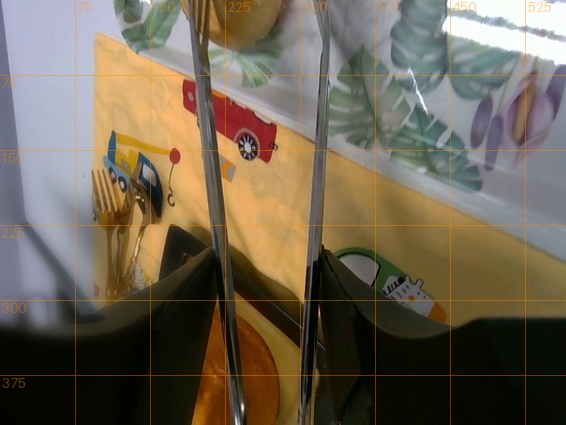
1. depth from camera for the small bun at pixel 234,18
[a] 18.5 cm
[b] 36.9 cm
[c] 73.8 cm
[a] 18.5 cm
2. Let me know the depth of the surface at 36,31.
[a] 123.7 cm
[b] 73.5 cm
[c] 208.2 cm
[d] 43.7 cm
[d] 43.7 cm
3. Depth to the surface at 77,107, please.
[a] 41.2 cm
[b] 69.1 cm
[a] 41.2 cm
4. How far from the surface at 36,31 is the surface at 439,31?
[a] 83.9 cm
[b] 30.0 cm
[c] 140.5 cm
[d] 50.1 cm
[d] 50.1 cm
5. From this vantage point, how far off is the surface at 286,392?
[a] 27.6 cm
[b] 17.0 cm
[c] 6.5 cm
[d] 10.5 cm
[a] 27.6 cm
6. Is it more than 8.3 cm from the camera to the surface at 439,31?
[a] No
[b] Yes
[b] Yes
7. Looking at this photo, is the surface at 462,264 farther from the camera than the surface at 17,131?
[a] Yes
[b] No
[b] No
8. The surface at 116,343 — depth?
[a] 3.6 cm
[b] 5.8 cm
[b] 5.8 cm
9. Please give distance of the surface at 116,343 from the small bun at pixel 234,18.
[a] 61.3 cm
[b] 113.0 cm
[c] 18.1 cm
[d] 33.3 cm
[c] 18.1 cm
